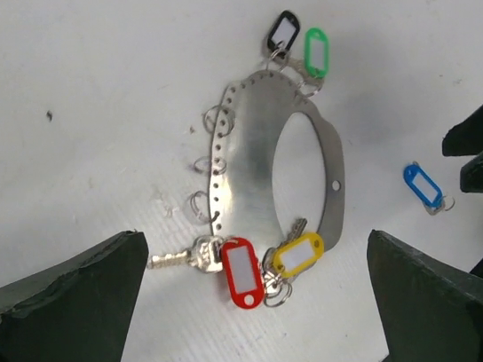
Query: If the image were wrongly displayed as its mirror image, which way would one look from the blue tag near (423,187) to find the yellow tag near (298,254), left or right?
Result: Right
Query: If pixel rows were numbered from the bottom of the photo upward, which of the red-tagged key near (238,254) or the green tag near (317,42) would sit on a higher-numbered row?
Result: The green tag
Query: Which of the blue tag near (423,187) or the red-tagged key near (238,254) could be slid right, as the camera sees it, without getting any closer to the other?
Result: The blue tag
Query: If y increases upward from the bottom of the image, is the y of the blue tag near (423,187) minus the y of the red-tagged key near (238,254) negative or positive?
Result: Positive
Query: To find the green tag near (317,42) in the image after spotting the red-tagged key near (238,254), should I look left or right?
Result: Right
